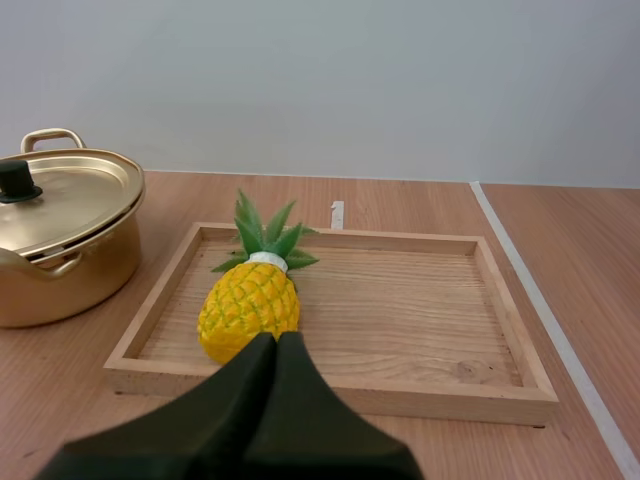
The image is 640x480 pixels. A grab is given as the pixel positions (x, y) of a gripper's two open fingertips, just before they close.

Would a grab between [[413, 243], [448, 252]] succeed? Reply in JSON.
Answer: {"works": false, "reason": "too_narrow"}

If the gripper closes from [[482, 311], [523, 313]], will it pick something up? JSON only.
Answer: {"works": true}

